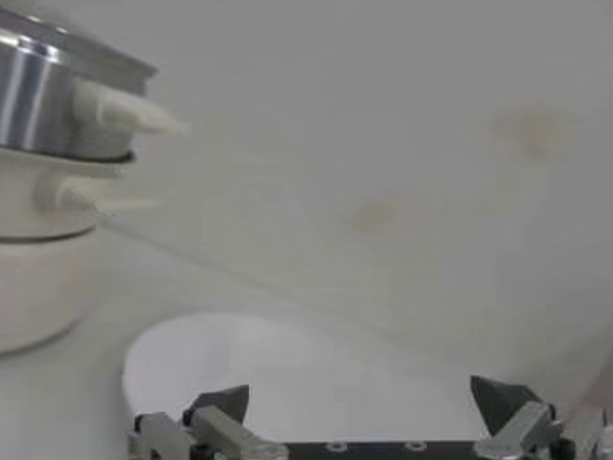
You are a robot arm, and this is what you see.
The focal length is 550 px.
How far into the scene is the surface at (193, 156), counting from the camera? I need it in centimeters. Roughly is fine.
approximately 74 centimeters
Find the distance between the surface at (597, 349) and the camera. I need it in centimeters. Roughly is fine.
approximately 73 centimeters
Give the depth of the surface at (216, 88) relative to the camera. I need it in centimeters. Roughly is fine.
approximately 73 centimeters
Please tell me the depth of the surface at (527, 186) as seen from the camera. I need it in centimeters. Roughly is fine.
approximately 71 centimeters
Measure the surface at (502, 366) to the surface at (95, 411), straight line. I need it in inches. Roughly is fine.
approximately 22 inches
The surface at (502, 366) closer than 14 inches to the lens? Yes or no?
no
